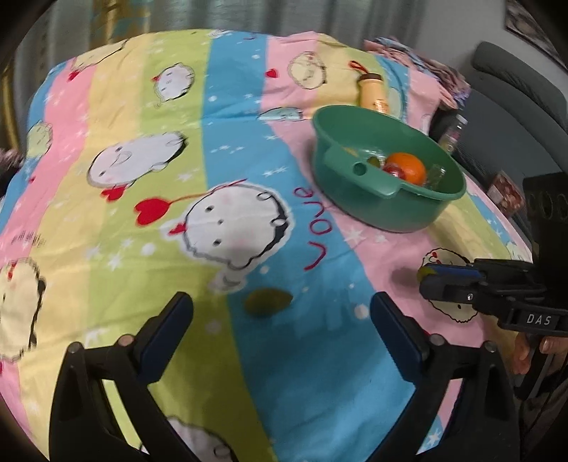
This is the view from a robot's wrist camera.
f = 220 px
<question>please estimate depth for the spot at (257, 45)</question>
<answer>~32.9 cm</answer>
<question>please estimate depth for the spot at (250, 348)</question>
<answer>~12.8 cm</answer>
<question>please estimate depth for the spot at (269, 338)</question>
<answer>~13.3 cm</answer>
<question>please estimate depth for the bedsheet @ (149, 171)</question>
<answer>~23.3 cm</answer>
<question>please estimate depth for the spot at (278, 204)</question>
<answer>~22.2 cm</answer>
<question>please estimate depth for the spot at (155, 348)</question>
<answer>~6.5 cm</answer>
